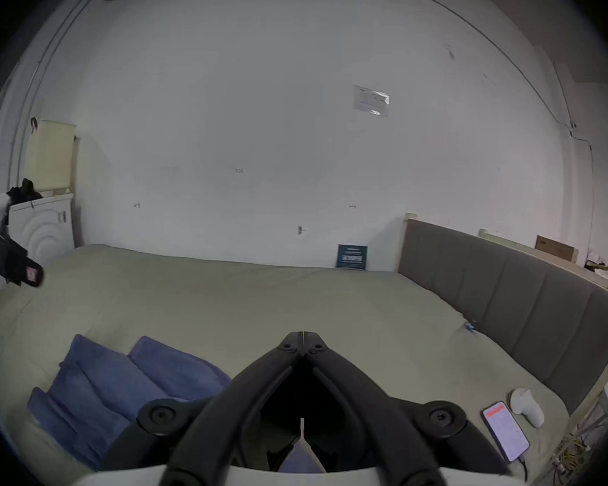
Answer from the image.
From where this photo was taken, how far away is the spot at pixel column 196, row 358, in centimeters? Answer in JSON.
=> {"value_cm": 35.5}
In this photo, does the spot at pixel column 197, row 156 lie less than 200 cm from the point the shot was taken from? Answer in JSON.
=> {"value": true}
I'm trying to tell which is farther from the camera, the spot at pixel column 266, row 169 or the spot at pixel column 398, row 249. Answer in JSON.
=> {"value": "spot at pixel column 398, row 249"}
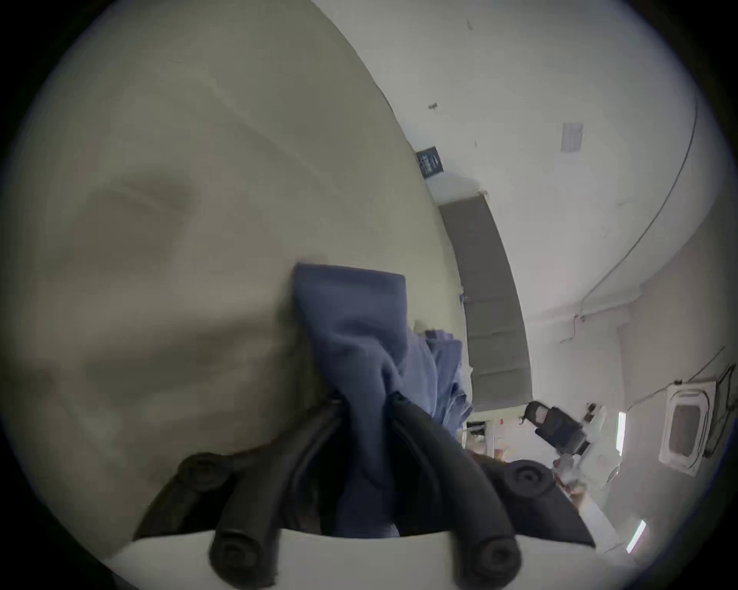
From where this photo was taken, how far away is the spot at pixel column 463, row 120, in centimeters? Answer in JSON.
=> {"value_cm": 74.1}
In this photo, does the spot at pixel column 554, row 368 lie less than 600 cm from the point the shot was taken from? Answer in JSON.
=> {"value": true}
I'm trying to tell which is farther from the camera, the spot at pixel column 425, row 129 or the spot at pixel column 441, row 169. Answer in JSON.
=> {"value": "spot at pixel column 441, row 169"}
